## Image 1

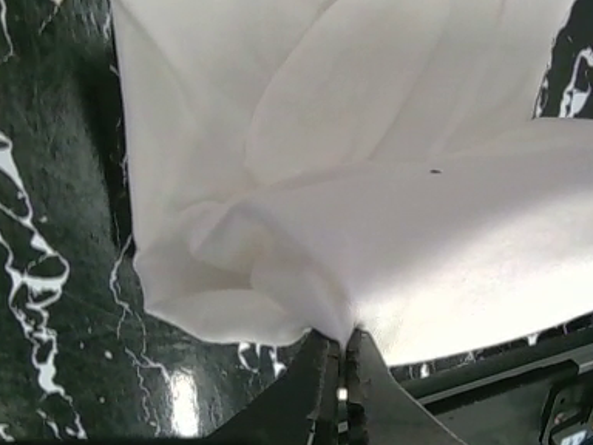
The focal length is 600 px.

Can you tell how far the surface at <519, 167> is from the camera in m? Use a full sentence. The camera sees the surface at <519, 167> at a depth of 0.191 metres.
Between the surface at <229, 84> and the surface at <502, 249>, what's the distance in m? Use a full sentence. In the real scene, the surface at <229, 84> and the surface at <502, 249> are separated by 0.164 metres, point to point.
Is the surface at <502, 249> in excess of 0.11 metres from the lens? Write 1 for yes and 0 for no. 1
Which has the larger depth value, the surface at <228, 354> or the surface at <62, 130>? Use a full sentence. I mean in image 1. Comparing how far the surface at <228, 354> and the surface at <62, 130> are from the camera, the farther is the surface at <228, 354>.
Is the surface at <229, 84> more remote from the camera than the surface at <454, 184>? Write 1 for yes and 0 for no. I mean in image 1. 1
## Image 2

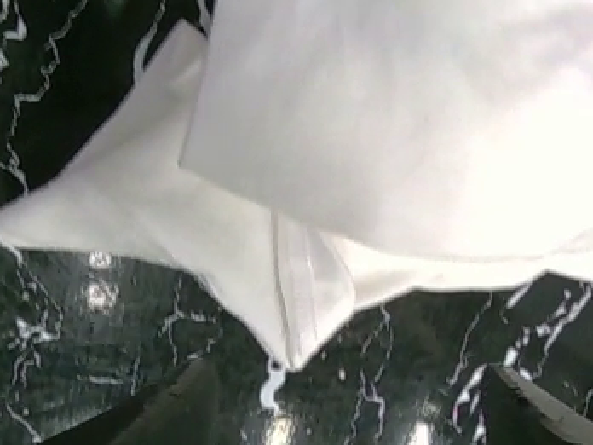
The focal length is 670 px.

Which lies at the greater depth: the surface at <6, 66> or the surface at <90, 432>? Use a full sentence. As for the surface at <6, 66> and the surface at <90, 432>, the farther away is the surface at <6, 66>.
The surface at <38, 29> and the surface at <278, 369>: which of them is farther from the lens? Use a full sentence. Measured from the camera, the farther of the surface at <38, 29> and the surface at <278, 369> is the surface at <278, 369>.
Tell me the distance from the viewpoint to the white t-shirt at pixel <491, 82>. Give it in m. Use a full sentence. Relative to the camera, the white t-shirt at pixel <491, 82> sits at a depth of 0.182 metres.
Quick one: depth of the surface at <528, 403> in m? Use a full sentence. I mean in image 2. Looking through the camera, the surface at <528, 403> is about 0.110 metres away.
